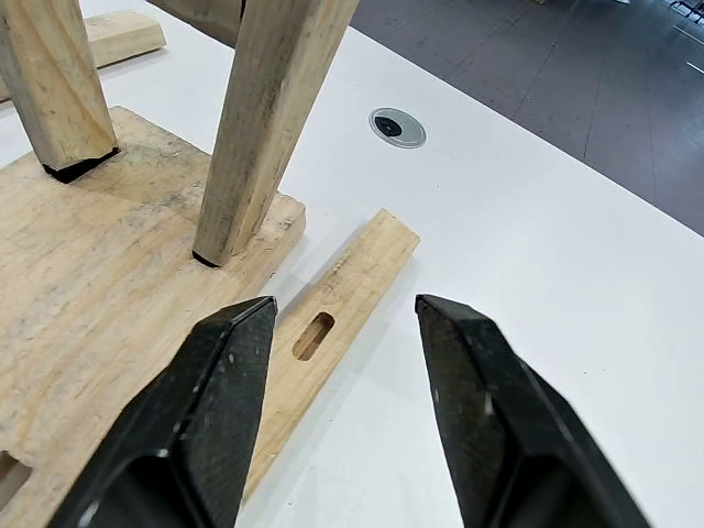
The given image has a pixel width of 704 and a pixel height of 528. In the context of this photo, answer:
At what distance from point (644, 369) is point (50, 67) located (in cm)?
39.8

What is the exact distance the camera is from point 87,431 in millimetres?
123

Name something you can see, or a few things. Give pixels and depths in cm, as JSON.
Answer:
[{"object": "slotted leg", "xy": [363, 259], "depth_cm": 20.5}]

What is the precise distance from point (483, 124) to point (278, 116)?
12.96 inches

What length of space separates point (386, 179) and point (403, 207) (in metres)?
0.03

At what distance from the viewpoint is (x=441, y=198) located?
0.28 m

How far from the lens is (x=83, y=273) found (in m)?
0.15

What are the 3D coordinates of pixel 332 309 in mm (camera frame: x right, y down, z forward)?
(-9, 14, 183)

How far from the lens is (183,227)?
0.578 ft

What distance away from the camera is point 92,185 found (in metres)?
0.17

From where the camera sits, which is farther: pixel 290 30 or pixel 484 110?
pixel 484 110

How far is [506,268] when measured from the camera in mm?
261

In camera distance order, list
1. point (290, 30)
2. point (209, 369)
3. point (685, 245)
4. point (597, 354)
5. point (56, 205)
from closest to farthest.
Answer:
1. point (209, 369)
2. point (290, 30)
3. point (56, 205)
4. point (597, 354)
5. point (685, 245)

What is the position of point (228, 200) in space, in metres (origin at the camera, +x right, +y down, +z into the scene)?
(-0.049, -0.034, 0.136)

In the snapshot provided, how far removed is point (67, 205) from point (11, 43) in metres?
0.07

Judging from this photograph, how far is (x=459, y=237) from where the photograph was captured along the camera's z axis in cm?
26.6

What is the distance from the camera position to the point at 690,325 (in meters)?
0.28

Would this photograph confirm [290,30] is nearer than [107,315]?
Yes
